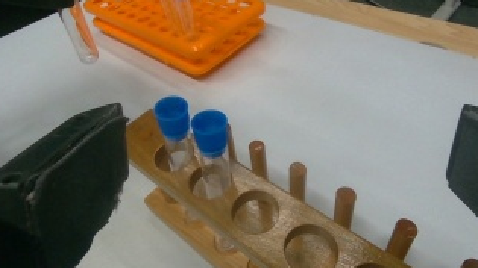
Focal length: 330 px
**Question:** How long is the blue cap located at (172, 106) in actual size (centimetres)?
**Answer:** 2.2 centimetres

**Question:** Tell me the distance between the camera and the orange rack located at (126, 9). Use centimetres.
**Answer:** 43.3 centimetres

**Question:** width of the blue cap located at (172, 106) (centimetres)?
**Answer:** 1.5 centimetres

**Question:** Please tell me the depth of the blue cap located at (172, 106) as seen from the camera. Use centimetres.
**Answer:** 16.0 centimetres

